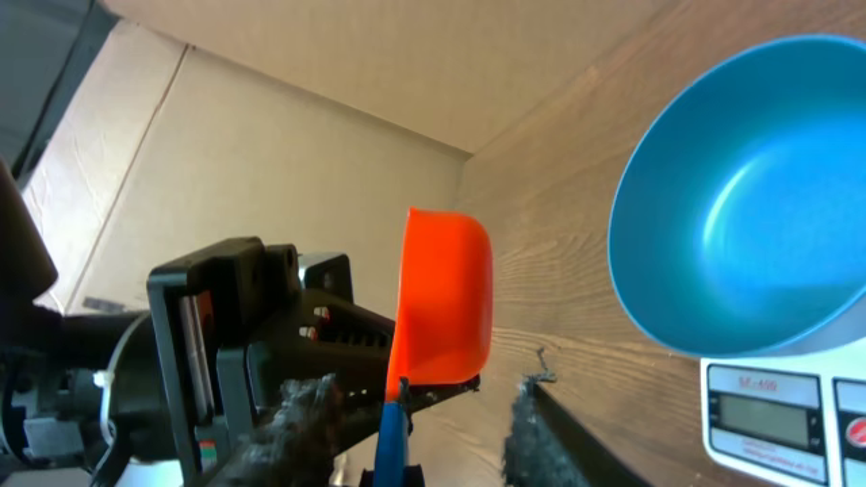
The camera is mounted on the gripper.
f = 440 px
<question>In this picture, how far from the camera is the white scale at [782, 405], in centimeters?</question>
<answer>25.1</answer>
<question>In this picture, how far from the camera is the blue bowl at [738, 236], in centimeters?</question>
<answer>28.6</answer>
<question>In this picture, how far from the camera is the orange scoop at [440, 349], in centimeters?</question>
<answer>13.0</answer>
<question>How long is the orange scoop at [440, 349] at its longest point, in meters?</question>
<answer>0.054</answer>
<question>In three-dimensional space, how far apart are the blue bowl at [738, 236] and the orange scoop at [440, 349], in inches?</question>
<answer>10.1</answer>
